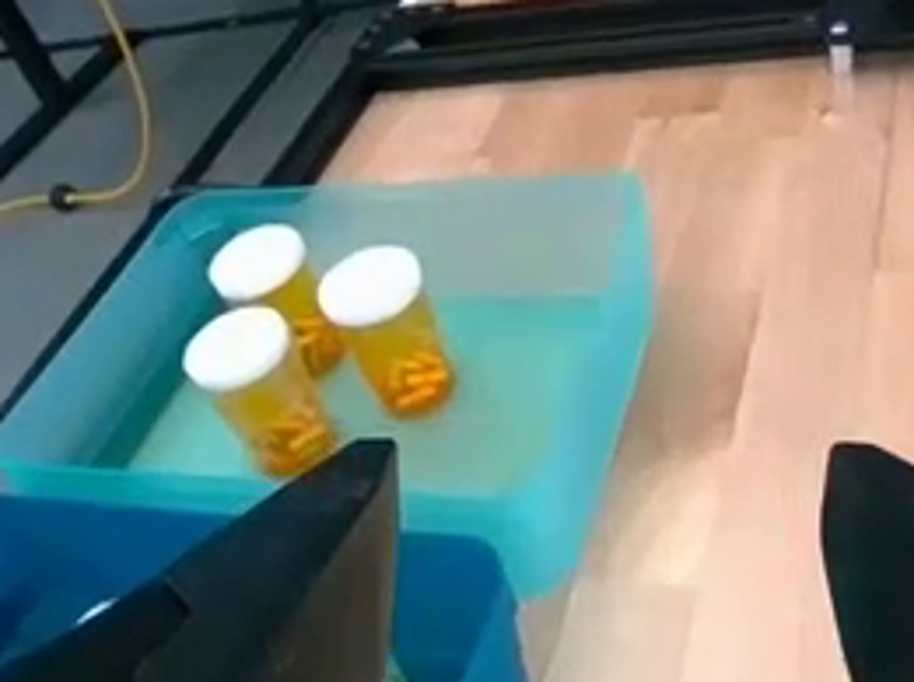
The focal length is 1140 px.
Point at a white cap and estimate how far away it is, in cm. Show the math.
Position in the image: (369, 285)
Edge pixels: (322, 310), (419, 262)
Apparent size = √((419 − 322)² + (310 − 262)²) = 108 px
Physical size ≈ 4.7 cm
Depth = focal length × physical size / apparent size = 1140 × 4.7 / 108 = 49.6 cm
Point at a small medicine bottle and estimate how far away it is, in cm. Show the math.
Position in the image: (243, 365)
Edge pixels: (221, 413), (306, 370)
Apparent size = √((306 − 221)² + (413 − 370)²) = 95 px
Physical size ≈ 3.9 cm
Depth = focal length × physical size / apparent size = 1140 × 3.9 / 95 = 46.8 cm
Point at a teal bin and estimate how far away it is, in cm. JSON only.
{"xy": [534, 246], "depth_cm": 53.6}
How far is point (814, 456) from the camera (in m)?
0.440
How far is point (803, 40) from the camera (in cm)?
65.0
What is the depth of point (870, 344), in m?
0.476
